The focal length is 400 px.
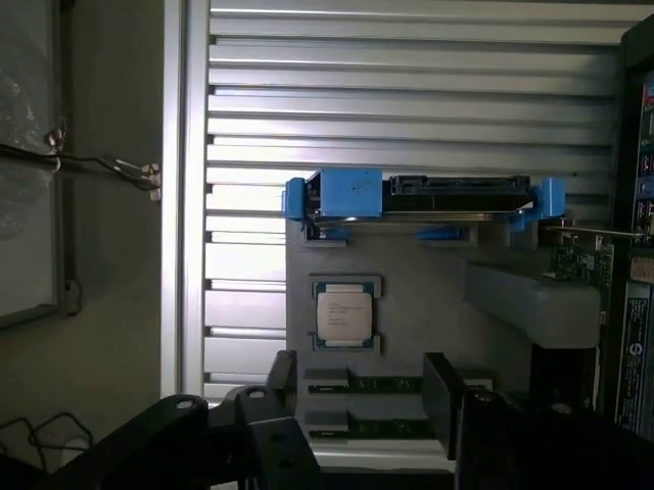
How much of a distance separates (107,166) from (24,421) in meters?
0.807

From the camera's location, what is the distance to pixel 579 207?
1.066 feet

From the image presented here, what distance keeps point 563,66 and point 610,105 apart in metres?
0.049

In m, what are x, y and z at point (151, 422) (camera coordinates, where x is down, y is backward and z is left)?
(0.038, -0.087, 0.038)

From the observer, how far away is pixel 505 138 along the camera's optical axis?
32.3 cm

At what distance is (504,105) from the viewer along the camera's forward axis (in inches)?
12.66

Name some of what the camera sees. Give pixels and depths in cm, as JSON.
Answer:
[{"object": "cpu", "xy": [346, 313], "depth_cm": 31.0}]

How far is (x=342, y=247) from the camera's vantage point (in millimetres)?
321

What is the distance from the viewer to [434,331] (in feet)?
1.063

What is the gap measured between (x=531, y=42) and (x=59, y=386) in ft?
4.622

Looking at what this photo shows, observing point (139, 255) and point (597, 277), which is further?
point (139, 255)

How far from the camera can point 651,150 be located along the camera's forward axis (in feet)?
0.952

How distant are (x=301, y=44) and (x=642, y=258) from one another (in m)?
0.308

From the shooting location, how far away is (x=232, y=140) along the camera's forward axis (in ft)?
1.080

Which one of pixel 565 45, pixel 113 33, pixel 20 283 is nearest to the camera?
pixel 565 45

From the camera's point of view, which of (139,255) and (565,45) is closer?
(565,45)

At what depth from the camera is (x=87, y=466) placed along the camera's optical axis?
0.239 feet

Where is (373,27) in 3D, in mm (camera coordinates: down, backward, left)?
(-179, -320, -38)
